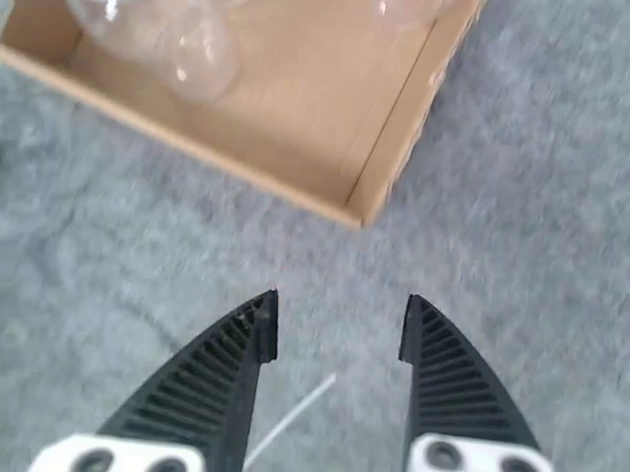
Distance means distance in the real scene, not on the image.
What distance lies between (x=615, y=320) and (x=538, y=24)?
0.198 meters

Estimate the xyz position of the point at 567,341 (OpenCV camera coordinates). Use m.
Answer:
(0.160, 0.069, 0.293)

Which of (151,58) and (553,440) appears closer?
(151,58)

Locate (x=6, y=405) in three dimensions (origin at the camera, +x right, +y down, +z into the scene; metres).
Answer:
(-0.180, 0.096, 0.250)

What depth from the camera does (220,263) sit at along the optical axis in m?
0.261

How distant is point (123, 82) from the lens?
0.805 ft

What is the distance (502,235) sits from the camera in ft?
0.926

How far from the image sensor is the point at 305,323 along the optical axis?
0.851 feet

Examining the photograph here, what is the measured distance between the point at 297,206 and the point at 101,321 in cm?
12.9

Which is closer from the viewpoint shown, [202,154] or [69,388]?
[202,154]

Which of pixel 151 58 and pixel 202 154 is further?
pixel 151 58

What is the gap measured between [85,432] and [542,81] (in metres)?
0.343

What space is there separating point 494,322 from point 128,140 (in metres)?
0.249

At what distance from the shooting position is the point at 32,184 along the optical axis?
0.817ft

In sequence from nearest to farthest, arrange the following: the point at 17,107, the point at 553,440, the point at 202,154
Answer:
the point at 202,154, the point at 17,107, the point at 553,440

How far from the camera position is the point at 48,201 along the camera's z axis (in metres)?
0.250

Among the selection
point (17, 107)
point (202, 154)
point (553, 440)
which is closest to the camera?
point (202, 154)

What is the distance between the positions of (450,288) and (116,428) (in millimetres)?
230

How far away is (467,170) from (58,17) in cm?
23.2

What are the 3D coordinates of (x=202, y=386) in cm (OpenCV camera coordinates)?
(-2.6, 3.2, 9.5)

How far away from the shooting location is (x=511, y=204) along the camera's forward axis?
0.922 feet

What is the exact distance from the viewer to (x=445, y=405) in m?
0.090

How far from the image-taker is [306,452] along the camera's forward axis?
0.841 ft
